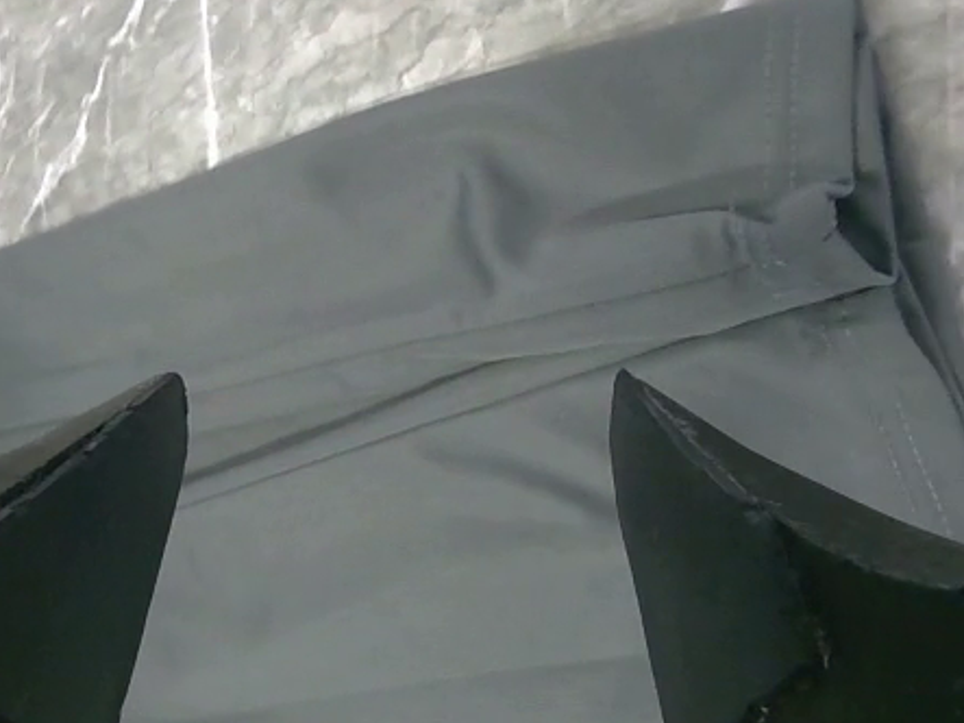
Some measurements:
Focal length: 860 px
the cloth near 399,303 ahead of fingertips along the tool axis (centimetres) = 10
